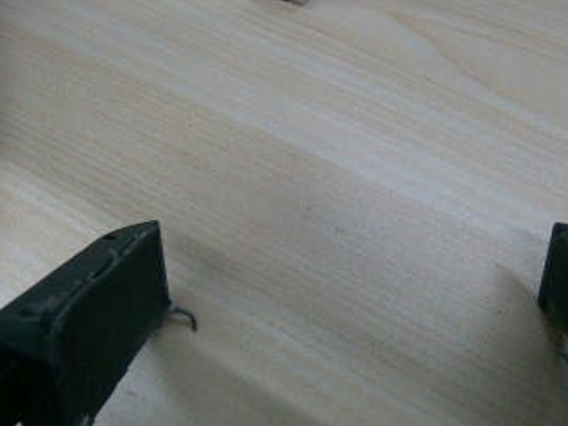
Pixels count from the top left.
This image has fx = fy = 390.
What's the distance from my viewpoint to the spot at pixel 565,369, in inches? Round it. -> ~3 in.
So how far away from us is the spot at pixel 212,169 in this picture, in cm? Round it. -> ~12 cm.
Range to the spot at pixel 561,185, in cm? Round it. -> ~11 cm.
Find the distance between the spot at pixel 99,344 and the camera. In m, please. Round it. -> ~0.07 m.
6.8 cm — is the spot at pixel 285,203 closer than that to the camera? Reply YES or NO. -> NO.
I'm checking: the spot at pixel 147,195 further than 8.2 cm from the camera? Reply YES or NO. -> YES.
